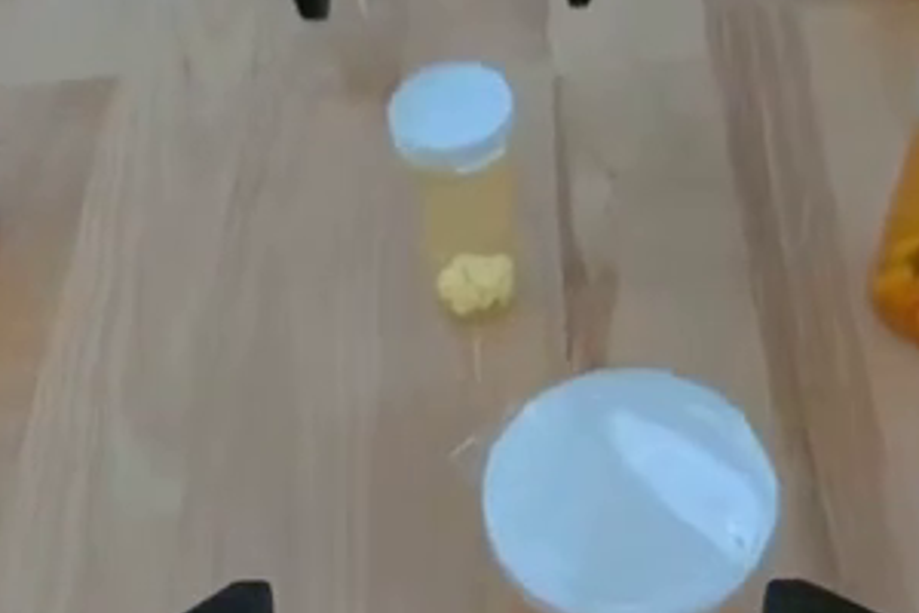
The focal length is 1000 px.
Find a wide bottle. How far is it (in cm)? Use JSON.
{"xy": [629, 522], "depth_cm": 15.0}
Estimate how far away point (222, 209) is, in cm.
28.4
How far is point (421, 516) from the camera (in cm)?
22.8
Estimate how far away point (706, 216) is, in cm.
26.0
